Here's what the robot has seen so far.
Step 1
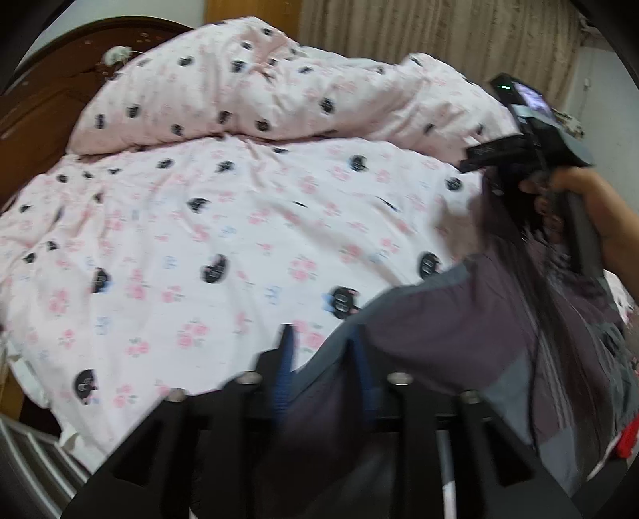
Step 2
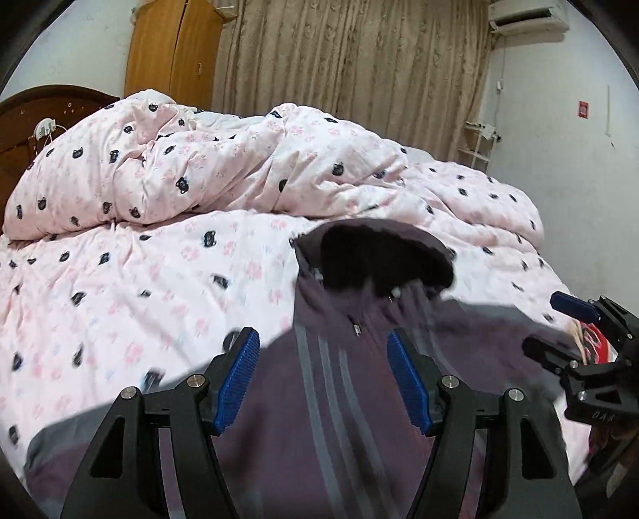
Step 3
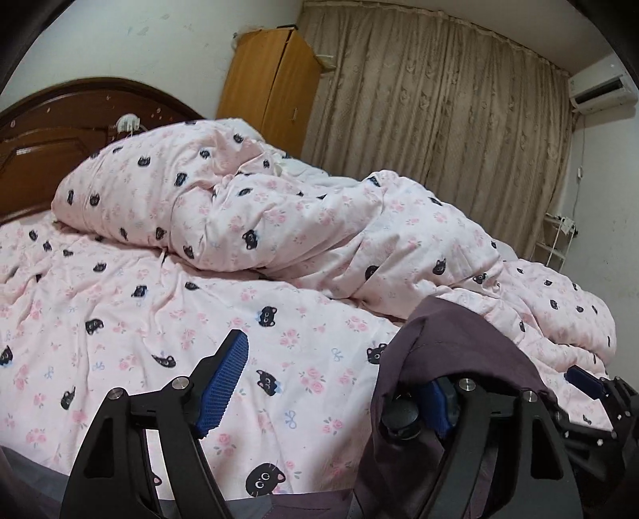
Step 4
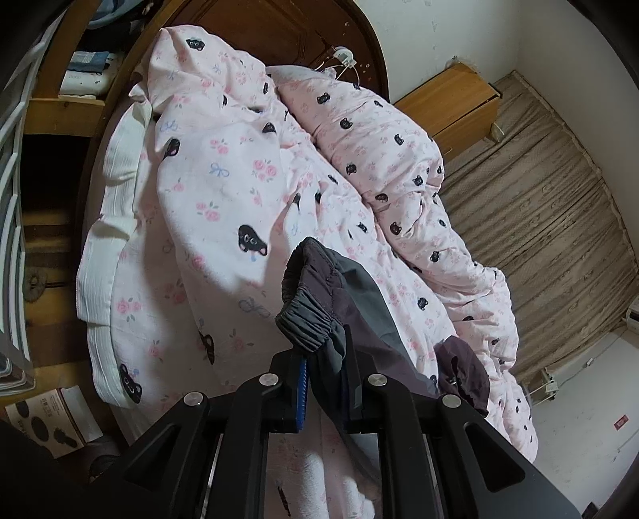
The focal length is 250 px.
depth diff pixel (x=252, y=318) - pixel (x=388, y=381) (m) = 0.08
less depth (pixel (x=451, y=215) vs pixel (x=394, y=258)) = pixel (x=394, y=258)
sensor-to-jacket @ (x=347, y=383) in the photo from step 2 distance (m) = 0.20
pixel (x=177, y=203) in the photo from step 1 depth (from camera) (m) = 0.27
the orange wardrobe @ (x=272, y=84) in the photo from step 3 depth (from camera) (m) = 1.19
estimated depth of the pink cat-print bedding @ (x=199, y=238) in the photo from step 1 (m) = 0.24
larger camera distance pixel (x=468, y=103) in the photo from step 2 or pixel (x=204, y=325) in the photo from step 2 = pixel (x=468, y=103) in the photo from step 2
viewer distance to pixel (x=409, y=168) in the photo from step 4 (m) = 0.56
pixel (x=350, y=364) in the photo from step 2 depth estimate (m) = 0.22
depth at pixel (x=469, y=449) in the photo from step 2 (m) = 0.04
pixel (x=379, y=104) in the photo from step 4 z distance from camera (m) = 0.55
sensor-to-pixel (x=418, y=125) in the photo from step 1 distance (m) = 0.38
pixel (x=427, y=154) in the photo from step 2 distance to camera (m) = 1.13
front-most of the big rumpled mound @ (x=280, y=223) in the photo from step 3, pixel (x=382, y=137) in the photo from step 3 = big rumpled mound @ (x=280, y=223) in the photo from step 3
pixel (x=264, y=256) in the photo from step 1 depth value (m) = 0.23
